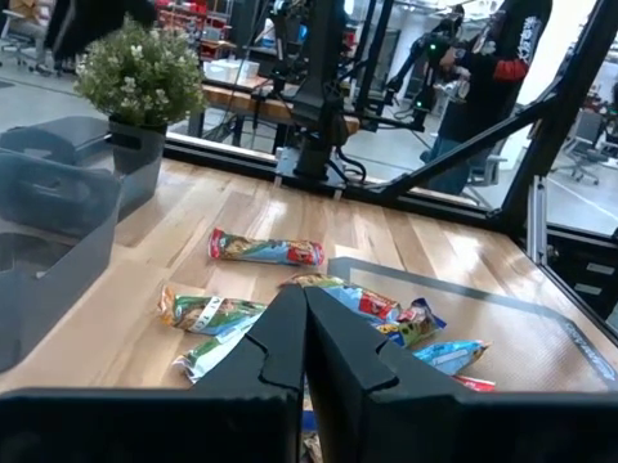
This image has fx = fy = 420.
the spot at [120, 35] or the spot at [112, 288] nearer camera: the spot at [112, 288]
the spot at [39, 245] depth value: 40.4 cm
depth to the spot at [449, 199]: 84.2 cm
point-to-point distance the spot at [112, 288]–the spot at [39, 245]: 10.8 cm
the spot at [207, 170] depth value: 76.7 cm
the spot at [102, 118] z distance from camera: 63.7 cm
